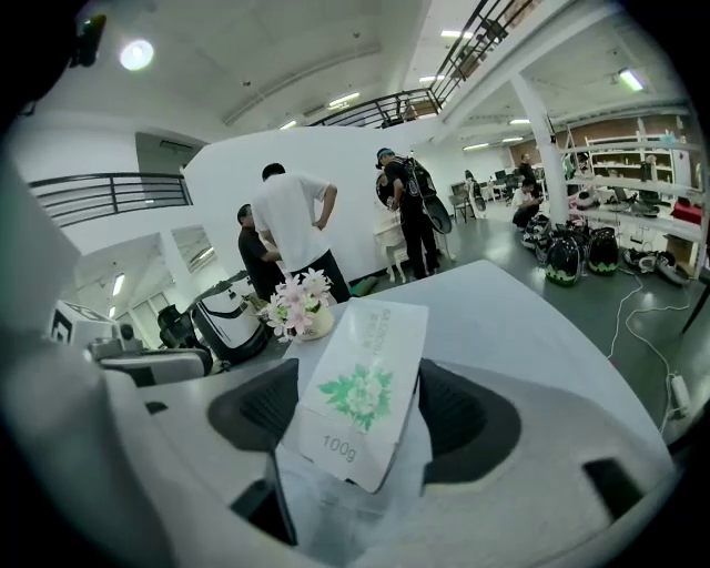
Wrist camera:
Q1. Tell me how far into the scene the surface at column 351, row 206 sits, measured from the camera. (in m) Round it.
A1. 2.46 meters

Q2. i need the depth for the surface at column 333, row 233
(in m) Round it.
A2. 2.59 meters

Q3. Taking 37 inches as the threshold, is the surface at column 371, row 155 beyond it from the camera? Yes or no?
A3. yes

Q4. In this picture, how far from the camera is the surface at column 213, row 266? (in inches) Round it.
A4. 194 inches

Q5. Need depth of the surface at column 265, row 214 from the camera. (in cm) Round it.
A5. 113 centimeters

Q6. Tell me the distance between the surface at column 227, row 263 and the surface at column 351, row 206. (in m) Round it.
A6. 2.57 meters

